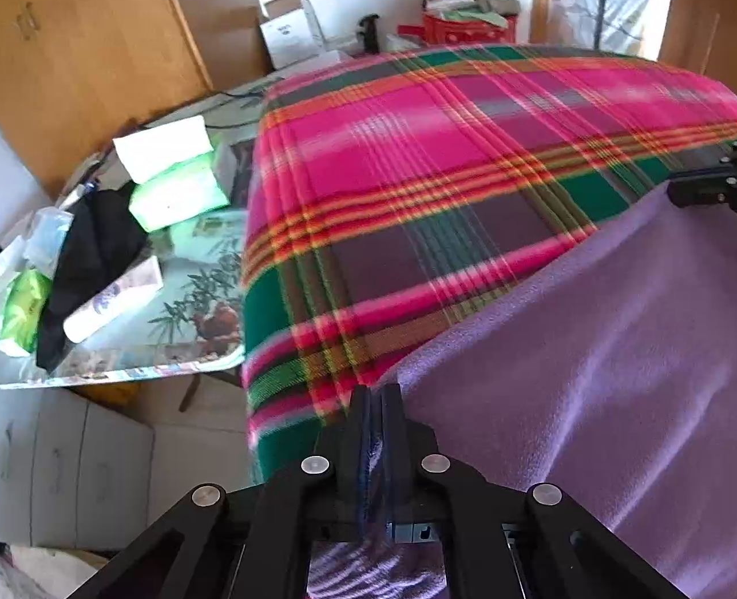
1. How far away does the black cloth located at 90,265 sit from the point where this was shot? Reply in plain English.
Close to 371 millimeters.
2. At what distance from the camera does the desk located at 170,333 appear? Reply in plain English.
That's 321 millimeters.
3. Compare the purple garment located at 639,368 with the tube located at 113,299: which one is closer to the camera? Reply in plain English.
The purple garment is nearer the lens.
